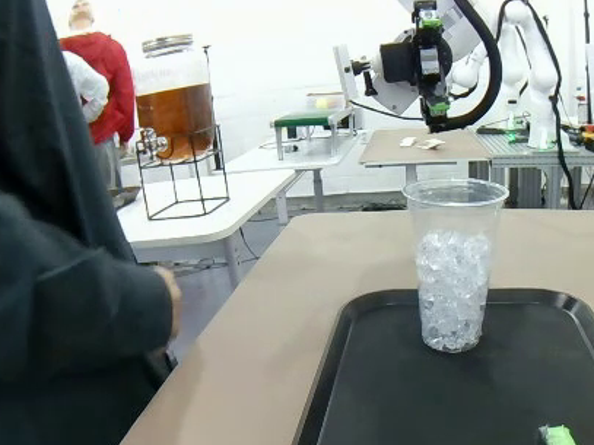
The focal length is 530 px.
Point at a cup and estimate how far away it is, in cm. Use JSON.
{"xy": [454, 273], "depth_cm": 44.6}
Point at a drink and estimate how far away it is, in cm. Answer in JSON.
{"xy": [174, 107], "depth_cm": 94.3}
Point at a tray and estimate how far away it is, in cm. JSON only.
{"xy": [346, 420], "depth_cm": 41.0}
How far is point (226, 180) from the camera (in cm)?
127.6
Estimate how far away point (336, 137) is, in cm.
263.8
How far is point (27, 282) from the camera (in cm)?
33.3
